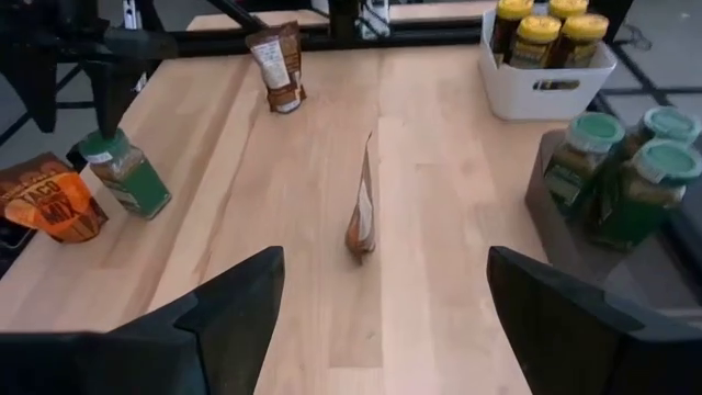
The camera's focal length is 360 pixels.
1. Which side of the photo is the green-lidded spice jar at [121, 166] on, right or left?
left
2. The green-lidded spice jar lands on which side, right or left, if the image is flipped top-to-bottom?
left
